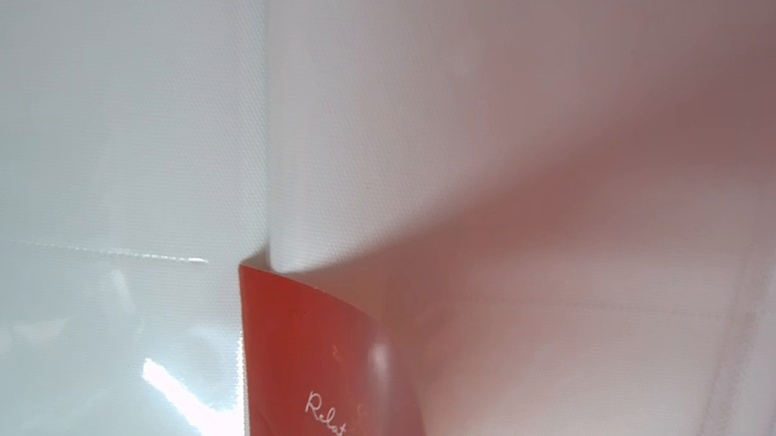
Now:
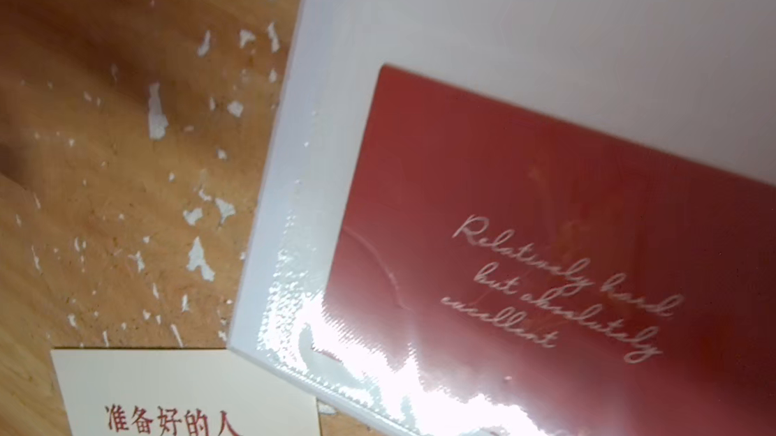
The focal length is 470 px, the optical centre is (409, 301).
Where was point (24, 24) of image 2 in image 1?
out of view
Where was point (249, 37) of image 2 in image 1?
out of view
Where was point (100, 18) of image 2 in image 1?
out of view
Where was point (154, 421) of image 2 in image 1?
out of view
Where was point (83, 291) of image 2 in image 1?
out of view
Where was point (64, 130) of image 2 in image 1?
out of view
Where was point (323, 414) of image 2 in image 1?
out of view
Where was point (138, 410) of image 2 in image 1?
out of view
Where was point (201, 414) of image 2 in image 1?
out of view
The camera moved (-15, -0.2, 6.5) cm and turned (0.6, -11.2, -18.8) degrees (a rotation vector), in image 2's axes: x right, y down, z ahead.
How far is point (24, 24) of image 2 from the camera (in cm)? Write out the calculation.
Same point in image 1: out of view, so can't triangulate
Depth ≈ 20.2 cm
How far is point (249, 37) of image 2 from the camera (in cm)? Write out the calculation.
Same point in image 1: out of view, so can't triangulate
Depth ≈ 17.1 cm
